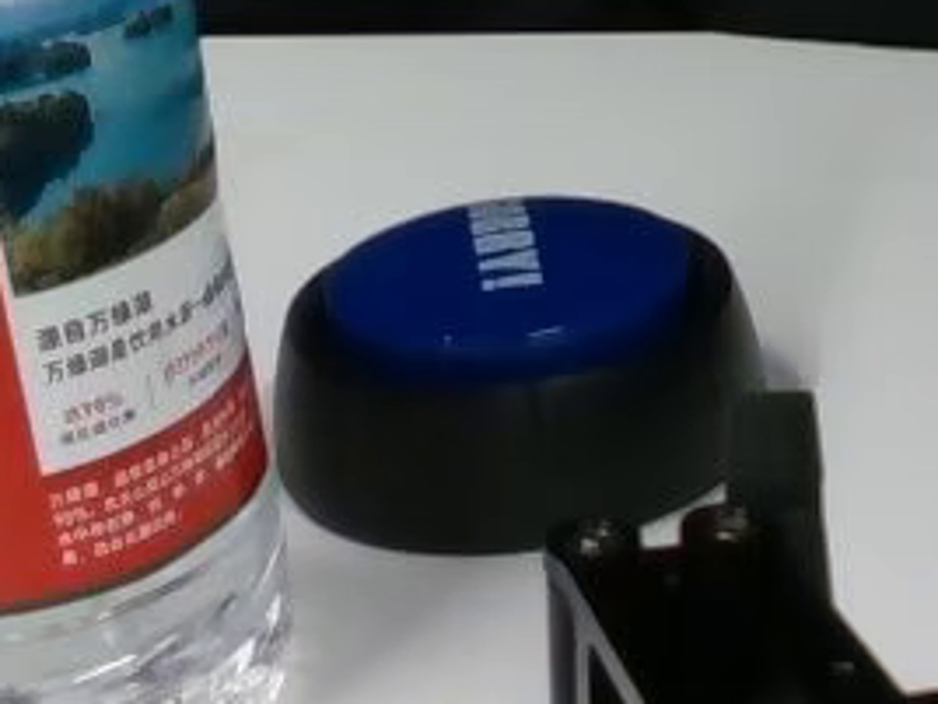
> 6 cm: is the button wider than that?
Yes.
